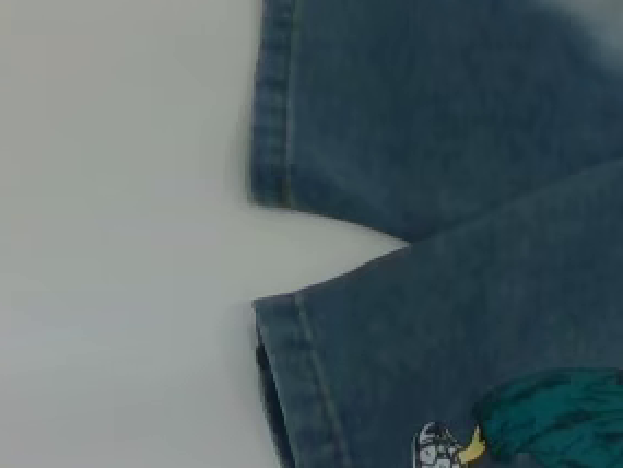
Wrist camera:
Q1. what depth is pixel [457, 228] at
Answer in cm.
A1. 53.7 cm

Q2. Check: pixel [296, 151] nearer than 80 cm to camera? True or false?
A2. True

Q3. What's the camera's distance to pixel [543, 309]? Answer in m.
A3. 0.507 m

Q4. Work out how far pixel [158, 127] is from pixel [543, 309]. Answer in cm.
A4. 18.1 cm

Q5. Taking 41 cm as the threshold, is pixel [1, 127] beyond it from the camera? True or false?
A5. True

